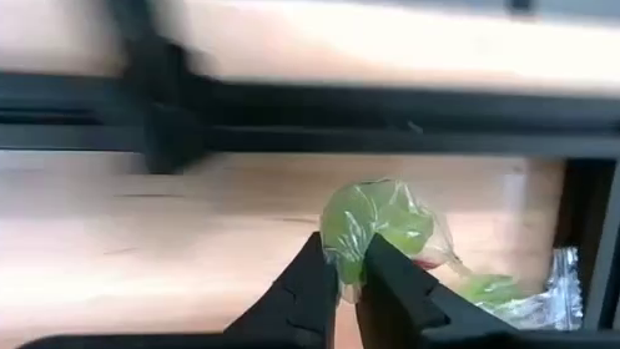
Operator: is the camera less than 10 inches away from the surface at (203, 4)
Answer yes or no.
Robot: yes
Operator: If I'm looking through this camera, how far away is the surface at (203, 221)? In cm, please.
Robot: It's about 13.3 centimetres away.
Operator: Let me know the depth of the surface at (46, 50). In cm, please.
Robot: 10.2 centimetres, roughly.
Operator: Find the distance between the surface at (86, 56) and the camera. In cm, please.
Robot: 10.5 centimetres.
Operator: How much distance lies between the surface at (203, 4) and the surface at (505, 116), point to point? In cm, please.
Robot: I get 9.8 centimetres.
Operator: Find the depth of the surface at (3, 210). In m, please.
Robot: It's 0.122 metres away.
